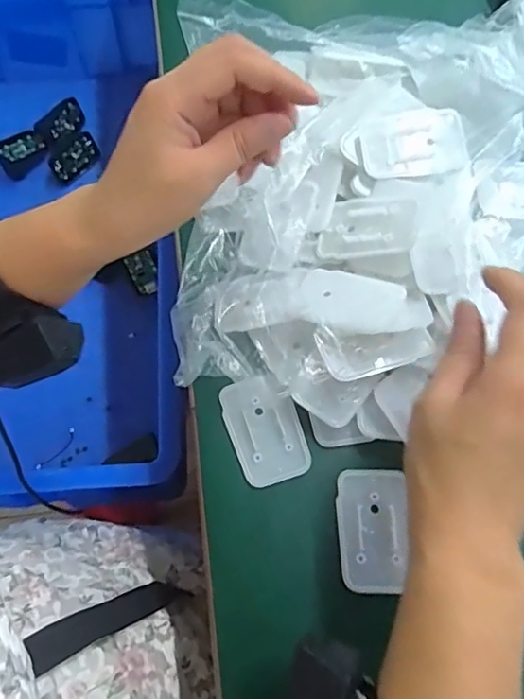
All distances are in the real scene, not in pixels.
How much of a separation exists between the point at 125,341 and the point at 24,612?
0.35 metres

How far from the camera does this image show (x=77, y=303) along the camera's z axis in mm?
668

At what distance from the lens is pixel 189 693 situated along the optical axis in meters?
0.38

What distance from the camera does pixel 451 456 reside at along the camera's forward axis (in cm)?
24.3

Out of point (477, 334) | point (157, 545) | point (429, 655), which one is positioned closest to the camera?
point (429, 655)

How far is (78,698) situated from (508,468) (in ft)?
0.86

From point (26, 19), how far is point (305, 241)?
1.924 feet

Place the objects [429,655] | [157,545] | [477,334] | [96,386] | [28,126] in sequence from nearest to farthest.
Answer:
[429,655]
[477,334]
[157,545]
[96,386]
[28,126]

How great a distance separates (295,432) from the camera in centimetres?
36.5

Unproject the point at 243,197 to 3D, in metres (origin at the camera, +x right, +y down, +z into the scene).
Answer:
(-0.013, -0.110, 0.410)

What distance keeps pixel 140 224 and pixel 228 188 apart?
0.14m

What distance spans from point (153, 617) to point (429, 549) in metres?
0.23

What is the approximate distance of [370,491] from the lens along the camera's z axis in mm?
352

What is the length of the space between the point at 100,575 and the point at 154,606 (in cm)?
4.8

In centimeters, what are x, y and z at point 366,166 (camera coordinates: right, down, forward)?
(7.1, -12.5, 39.1)

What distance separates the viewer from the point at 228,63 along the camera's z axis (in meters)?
0.26

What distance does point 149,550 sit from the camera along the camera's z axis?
47.3cm

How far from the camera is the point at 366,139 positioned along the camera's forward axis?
15.53 inches

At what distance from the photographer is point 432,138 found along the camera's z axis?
386 millimetres

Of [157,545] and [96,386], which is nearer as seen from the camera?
[157,545]

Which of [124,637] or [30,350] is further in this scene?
[124,637]

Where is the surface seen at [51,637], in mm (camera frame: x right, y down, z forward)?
(-123, 168, 328)
